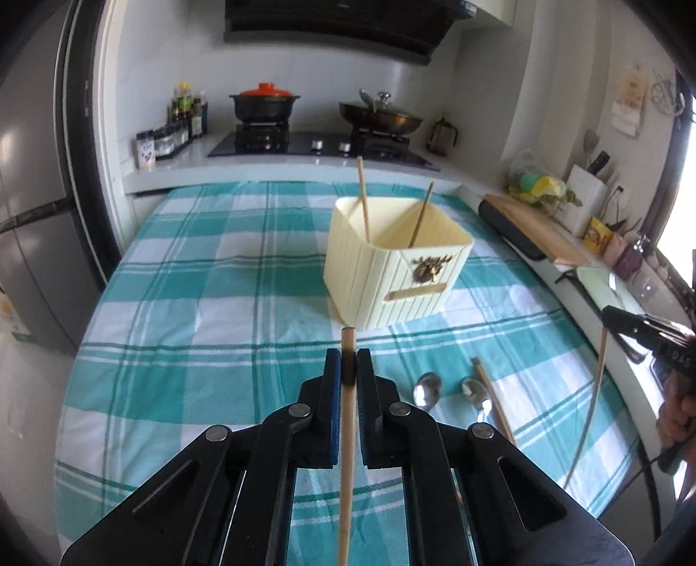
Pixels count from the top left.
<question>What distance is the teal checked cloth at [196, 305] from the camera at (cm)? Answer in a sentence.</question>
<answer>Looking through the camera, the teal checked cloth at [196, 305] is about 32.0 centimeters away.</answer>
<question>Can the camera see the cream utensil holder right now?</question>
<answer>yes</answer>
